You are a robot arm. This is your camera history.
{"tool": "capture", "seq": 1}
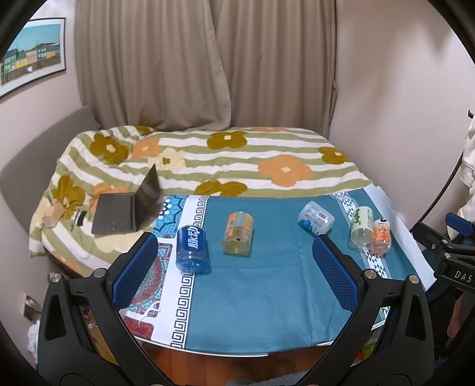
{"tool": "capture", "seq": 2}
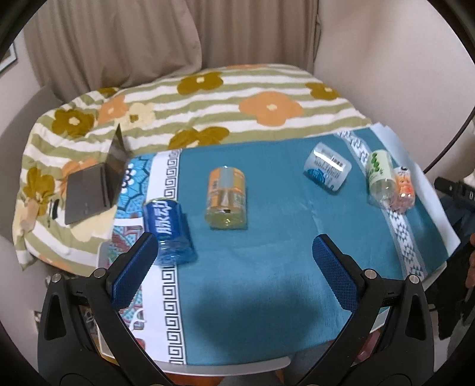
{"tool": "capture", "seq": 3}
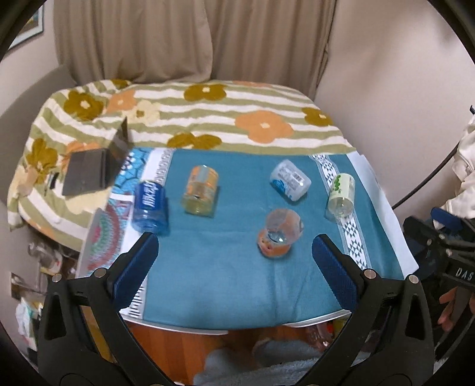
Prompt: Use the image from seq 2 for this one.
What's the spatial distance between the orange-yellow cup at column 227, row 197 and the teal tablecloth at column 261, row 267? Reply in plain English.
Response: Straight line: 4.6 inches.

